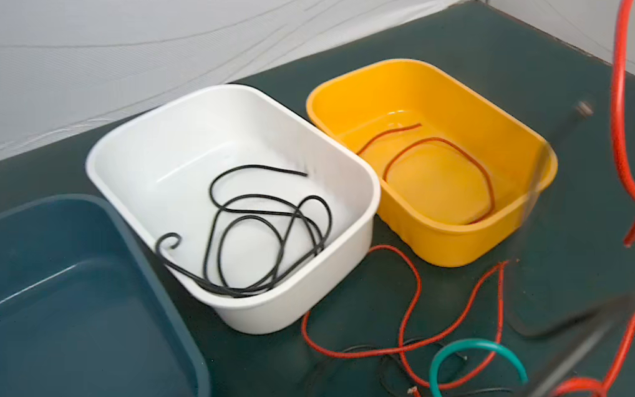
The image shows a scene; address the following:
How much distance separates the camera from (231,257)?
39.7 cm

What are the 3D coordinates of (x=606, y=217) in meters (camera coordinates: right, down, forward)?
(0.293, 0.017, 0.370)

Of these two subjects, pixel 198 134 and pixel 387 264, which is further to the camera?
pixel 198 134

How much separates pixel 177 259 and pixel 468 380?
26.4 cm

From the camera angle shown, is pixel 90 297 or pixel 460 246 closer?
pixel 460 246

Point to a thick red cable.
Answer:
(620, 65)

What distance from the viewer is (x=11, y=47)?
505 millimetres

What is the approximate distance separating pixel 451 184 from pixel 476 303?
5.39 inches

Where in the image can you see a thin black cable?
(548, 380)

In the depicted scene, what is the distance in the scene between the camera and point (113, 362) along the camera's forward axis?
344 mm

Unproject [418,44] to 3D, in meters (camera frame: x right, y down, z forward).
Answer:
(0.163, -0.230, 0.653)

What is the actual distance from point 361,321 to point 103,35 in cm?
41.7

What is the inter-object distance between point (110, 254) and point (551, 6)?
733 millimetres

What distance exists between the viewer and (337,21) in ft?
2.213

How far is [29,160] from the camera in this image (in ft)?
1.744

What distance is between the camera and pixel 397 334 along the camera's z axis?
32.5 cm

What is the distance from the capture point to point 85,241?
1.310 feet

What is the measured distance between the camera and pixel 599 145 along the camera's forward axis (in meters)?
0.444

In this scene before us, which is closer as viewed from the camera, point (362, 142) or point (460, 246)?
point (460, 246)
